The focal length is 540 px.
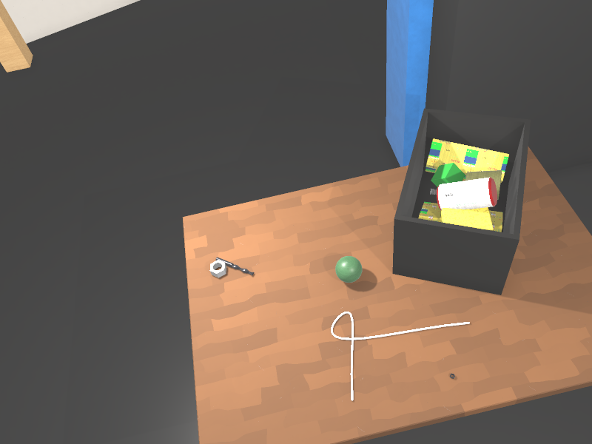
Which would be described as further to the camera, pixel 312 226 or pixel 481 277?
pixel 312 226

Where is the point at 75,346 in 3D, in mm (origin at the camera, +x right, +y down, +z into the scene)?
(-908, 514, 2207)

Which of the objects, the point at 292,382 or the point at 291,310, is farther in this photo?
the point at 291,310

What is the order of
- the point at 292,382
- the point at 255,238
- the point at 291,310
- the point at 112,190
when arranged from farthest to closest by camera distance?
the point at 112,190, the point at 255,238, the point at 291,310, the point at 292,382

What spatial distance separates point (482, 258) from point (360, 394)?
1.324ft

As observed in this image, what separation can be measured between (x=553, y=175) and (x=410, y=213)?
55.17 inches

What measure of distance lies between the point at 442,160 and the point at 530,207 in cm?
28.1

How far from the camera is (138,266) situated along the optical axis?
242.9 cm

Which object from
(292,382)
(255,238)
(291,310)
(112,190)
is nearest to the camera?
(292,382)

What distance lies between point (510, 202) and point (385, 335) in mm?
459

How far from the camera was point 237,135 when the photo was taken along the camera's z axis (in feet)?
9.549

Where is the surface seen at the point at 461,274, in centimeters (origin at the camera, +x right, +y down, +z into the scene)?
(38.9, 12.3, 125.9)

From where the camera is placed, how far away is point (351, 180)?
5.136ft

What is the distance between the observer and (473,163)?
1359 mm

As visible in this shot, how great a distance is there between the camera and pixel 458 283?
1290mm

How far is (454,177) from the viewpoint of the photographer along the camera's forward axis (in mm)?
1306

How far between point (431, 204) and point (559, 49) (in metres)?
1.063

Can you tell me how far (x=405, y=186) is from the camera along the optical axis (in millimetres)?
1234

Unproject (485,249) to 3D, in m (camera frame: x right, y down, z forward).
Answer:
(0.411, 0.060, 1.163)

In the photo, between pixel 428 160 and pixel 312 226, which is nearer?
pixel 428 160

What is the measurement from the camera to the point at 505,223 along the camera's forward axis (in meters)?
1.349

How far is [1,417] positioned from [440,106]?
2085mm

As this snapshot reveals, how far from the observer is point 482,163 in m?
1.356
